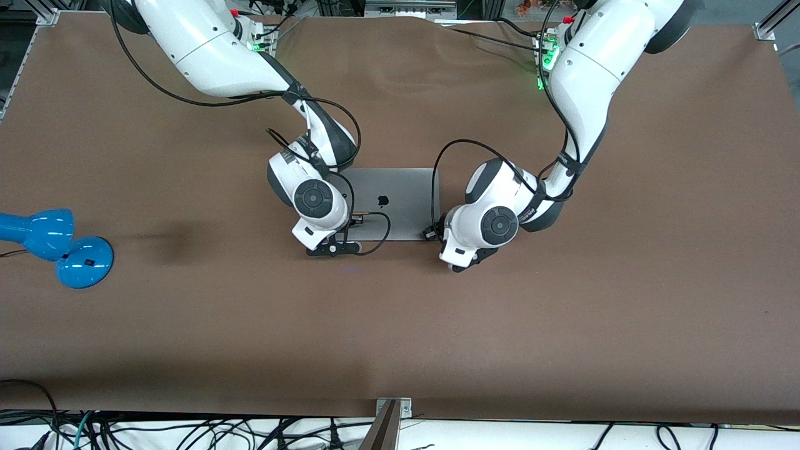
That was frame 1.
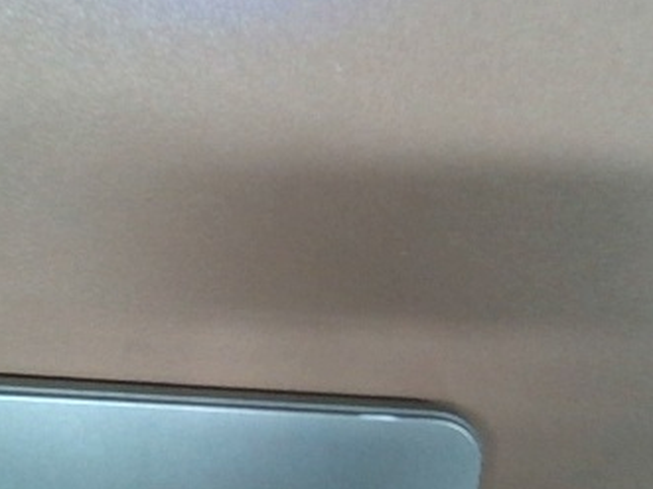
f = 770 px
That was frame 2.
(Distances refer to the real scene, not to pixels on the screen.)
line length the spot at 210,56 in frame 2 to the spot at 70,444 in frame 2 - 80mm.
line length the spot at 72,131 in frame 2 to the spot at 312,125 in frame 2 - 44mm.
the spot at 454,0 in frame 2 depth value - 140mm.
